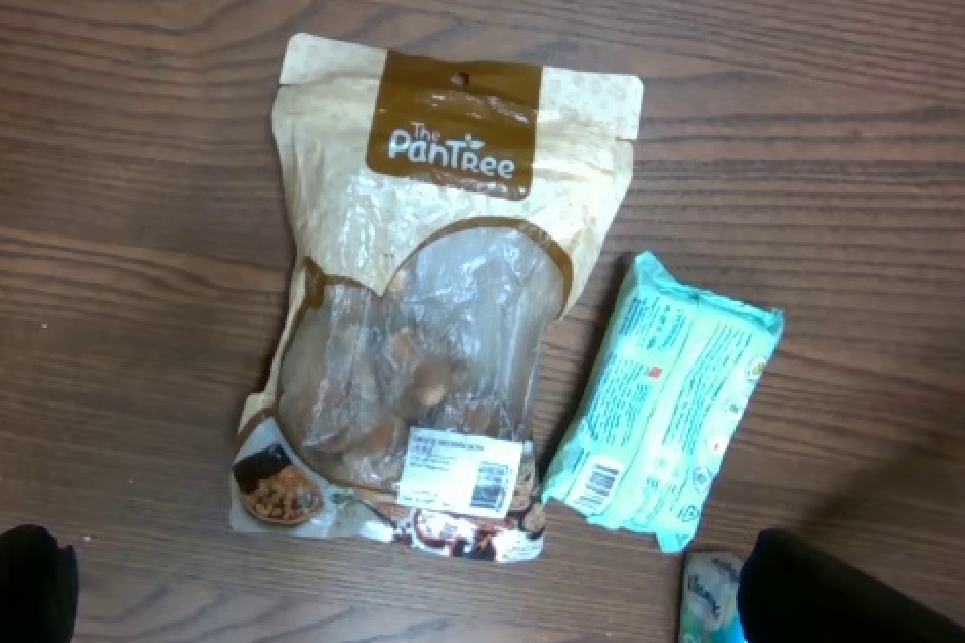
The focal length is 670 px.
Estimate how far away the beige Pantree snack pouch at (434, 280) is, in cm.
30.1
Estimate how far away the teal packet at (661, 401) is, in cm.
30.8
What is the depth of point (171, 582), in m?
0.329
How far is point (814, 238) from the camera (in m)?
0.318
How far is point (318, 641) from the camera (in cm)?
33.5
